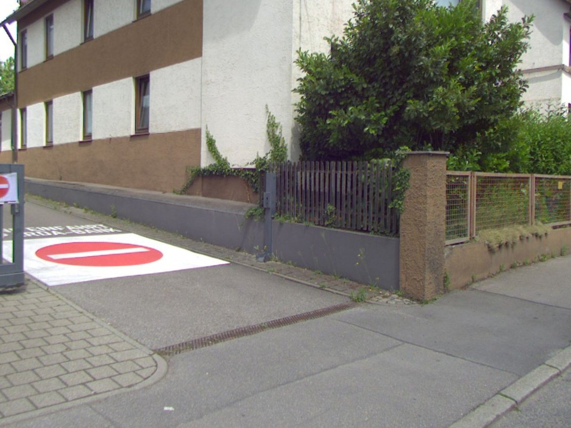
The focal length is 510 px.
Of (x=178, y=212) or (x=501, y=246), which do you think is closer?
(x=501, y=246)

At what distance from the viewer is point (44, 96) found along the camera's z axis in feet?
54.5

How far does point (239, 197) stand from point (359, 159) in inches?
139

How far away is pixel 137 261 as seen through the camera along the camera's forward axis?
748 cm

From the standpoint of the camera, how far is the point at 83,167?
14.7 m

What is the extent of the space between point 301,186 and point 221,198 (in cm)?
250

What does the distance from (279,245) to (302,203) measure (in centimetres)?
77

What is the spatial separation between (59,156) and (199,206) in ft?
28.3

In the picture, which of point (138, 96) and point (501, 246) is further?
point (138, 96)

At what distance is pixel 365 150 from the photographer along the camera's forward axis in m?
8.22

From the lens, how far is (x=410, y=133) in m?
8.50

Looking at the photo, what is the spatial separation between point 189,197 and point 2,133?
1367 cm

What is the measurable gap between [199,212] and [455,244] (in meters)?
4.63

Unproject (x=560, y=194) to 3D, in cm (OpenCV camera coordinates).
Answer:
(575, -41, 1167)

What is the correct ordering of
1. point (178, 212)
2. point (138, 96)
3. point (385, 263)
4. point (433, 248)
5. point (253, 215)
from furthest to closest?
point (138, 96) > point (178, 212) > point (253, 215) > point (385, 263) > point (433, 248)

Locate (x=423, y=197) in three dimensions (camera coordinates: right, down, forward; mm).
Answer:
(1648, -198, 6474)

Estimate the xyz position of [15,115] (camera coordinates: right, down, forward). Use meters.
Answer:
(-10.29, -3.59, 18.42)

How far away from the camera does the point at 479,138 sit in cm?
927

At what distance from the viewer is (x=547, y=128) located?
12.0 m

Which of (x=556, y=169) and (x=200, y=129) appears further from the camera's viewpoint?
(x=556, y=169)

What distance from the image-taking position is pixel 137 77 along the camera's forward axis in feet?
42.0

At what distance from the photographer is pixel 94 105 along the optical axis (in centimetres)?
1413

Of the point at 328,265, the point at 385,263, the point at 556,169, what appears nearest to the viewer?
the point at 385,263
